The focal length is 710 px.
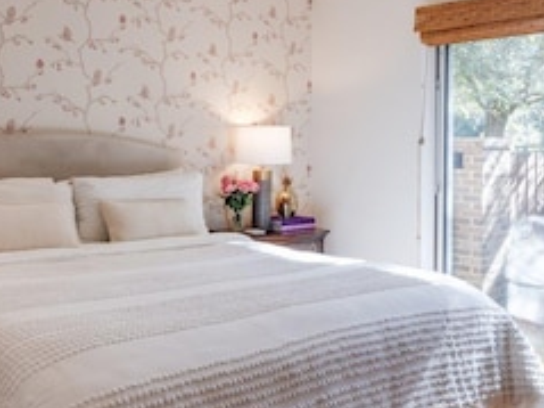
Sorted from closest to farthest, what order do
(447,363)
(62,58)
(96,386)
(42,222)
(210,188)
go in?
(96,386), (447,363), (42,222), (62,58), (210,188)

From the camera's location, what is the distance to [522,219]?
4.04m

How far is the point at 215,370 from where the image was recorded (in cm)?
179

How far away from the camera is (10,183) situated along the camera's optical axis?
10.8ft

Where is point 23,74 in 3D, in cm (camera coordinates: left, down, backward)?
(133, -69, -361)

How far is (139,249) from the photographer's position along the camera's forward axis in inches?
126

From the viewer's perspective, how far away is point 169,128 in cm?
428

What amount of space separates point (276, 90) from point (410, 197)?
46.2 inches

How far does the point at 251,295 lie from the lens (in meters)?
2.34

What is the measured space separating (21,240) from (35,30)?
1.24 m

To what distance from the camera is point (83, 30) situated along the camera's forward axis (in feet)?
12.5

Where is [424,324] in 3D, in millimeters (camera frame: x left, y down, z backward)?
(-466, 369, -2316)

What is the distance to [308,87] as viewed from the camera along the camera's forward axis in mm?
5008

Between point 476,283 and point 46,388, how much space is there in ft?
10.4

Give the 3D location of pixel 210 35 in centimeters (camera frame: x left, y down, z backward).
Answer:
(40, -108, -442)

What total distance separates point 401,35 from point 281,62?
869 millimetres

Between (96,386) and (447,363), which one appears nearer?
(96,386)

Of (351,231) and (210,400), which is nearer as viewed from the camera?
(210,400)

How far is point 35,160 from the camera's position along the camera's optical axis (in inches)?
142

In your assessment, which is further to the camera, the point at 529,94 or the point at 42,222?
the point at 529,94

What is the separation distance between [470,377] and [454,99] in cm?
226

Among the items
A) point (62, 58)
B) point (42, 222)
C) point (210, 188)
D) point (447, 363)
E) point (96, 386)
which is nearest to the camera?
point (96, 386)

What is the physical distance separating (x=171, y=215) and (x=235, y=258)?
2.38 feet
